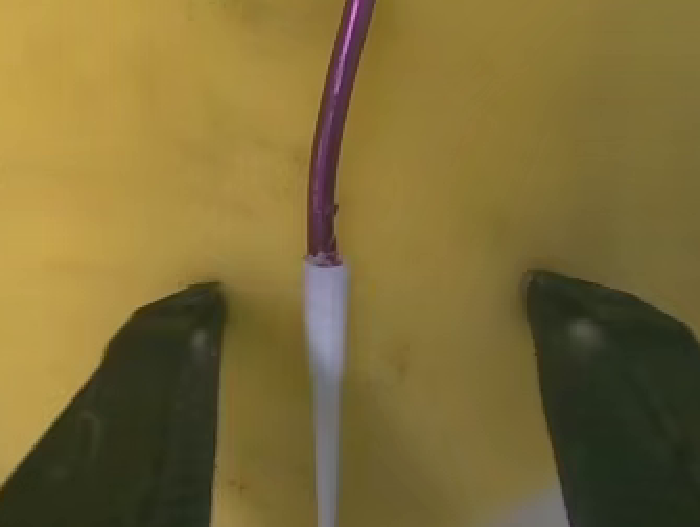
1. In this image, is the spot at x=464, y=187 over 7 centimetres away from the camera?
Yes
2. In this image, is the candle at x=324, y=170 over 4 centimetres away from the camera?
Yes
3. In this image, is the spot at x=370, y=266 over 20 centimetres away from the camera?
No
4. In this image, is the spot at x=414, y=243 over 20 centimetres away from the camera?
No
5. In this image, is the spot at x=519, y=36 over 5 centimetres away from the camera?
Yes
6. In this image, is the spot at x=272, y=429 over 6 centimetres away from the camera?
Yes
